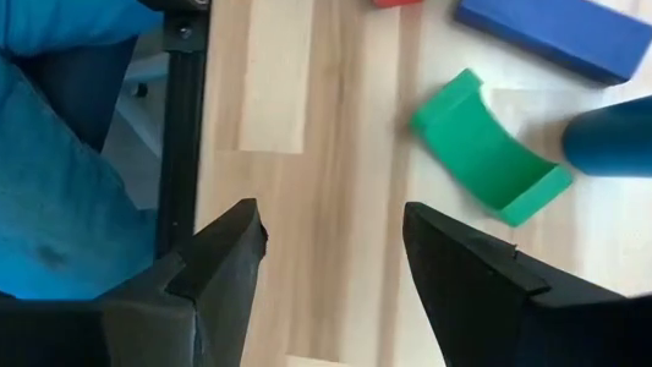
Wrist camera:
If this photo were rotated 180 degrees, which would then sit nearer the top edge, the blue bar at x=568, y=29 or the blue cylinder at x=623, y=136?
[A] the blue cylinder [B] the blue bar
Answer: A
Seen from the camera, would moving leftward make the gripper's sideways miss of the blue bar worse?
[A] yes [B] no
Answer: A
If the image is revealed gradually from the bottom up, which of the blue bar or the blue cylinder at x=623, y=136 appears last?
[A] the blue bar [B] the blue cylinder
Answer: A
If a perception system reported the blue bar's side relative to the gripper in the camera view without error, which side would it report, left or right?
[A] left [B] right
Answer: B
